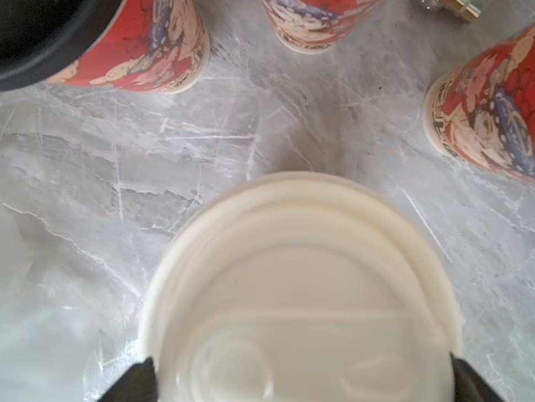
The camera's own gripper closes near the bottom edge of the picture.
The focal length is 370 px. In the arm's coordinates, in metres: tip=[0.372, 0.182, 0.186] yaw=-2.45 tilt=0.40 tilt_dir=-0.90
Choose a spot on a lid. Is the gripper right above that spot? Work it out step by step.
Lid: pixel (300, 359)
Spot straight below the gripper: (291, 384)
Offset right in the picture ≈ 0.002 m
Offset up in the picture ≈ 0.010 m
Picture right, in the arm's axes = (cos(yaw), sin(yaw)) = (cos(-2.45), sin(-2.45)) = (-0.770, -0.638)
Picture up, in the arm's axes = (-sin(yaw), cos(yaw)) = (0.638, -0.770)
Move = offset right · picture right + offset up · picture up = 0.002 · (-0.770, -0.638) + 0.010 · (0.638, -0.770) = (0.005, -0.009) m
New position = tip + move = (0.372, 0.182) + (0.005, -0.009) = (0.377, 0.173) m
Distance to move = √(0.005² + (-0.009)²) = 0.010 m
Lined up (within 0.02 m)? 0.010 < 0.02, so yes
